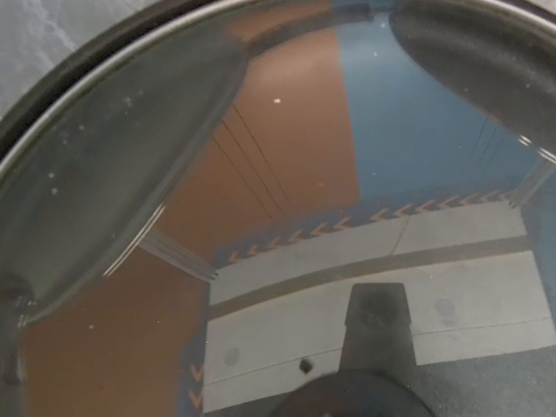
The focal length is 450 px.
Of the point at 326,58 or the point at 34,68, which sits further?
the point at 34,68

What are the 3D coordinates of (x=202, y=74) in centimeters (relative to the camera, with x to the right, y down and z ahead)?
(-2.1, -3.8, 14.8)

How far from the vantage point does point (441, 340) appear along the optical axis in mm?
126

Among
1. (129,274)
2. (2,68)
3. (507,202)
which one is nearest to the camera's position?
(507,202)

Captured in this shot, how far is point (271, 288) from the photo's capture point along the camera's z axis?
139mm

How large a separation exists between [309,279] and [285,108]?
0.050m

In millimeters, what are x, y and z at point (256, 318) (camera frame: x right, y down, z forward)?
(-5, 31, 139)

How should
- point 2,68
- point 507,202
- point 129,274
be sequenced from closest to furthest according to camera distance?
point 507,202, point 129,274, point 2,68

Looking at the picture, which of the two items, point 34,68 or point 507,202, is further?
point 34,68

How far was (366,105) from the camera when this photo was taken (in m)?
0.138

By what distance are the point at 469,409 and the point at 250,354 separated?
0.068 metres

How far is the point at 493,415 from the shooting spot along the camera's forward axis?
0.394ft

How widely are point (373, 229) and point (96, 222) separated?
8.3 centimetres

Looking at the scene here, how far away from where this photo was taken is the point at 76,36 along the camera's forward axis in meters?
0.165

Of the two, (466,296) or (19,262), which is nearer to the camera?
(466,296)

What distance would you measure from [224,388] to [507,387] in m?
0.085

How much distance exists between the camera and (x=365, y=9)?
0.137 meters

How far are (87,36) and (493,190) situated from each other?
13.7cm

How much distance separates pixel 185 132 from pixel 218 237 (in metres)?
0.032

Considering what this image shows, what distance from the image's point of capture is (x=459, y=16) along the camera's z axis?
131 mm

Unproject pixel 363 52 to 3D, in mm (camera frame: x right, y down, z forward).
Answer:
(27, -45, 139)

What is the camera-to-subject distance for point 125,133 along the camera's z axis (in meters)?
0.150

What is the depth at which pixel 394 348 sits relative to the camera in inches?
5.09
